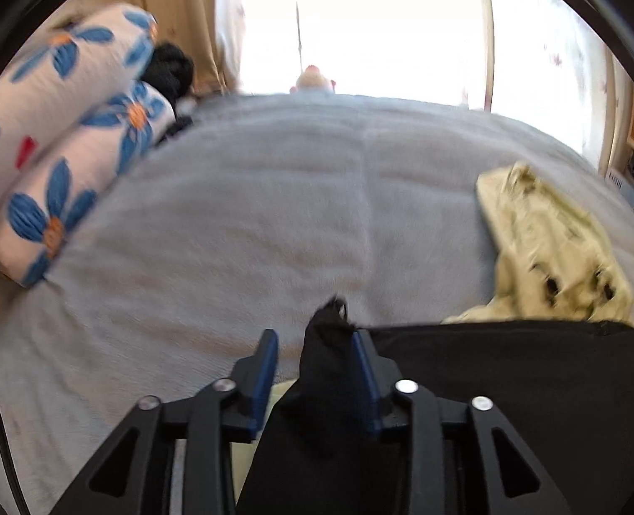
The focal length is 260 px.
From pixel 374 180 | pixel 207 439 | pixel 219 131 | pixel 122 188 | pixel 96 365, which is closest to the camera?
pixel 207 439

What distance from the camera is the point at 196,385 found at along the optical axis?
0.145 meters

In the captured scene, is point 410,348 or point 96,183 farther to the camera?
point 96,183

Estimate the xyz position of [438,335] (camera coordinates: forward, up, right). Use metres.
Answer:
(0.145, -0.048, 0.077)

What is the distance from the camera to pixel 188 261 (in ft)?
0.755

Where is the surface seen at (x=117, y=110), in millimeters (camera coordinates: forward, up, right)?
(376, 340, -438)

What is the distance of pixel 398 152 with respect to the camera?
1.211 feet

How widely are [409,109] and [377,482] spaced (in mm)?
734

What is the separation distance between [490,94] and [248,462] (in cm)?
123.6

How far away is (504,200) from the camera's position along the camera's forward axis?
23.0 centimetres

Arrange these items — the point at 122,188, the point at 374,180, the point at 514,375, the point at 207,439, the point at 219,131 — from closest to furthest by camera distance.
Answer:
the point at 207,439
the point at 514,375
the point at 374,180
the point at 122,188
the point at 219,131

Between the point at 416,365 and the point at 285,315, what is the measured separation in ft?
0.324

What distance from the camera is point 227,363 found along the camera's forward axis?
15.8 cm

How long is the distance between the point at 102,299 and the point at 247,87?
1.086 metres

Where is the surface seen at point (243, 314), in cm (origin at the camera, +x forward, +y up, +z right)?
(18.7, -4.3, -5.6)

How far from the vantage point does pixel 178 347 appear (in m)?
0.166

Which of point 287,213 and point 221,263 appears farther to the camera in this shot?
point 287,213

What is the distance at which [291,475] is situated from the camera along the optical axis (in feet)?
0.308

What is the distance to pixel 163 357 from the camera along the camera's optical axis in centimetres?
15.9

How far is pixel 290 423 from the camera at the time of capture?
115 mm

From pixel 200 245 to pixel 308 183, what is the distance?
0.493 feet

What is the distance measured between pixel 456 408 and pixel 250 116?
0.683 metres

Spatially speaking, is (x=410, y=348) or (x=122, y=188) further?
(x=122, y=188)
